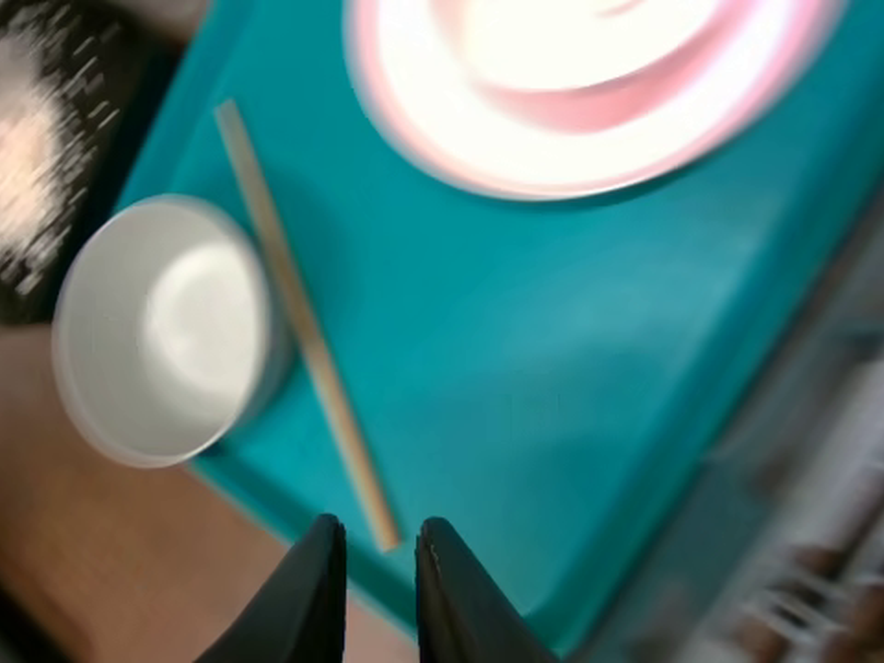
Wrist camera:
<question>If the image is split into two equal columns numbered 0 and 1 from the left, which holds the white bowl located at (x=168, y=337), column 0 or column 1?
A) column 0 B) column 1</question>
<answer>A) column 0</answer>
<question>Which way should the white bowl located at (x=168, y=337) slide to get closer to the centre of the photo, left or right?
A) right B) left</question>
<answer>A) right</answer>
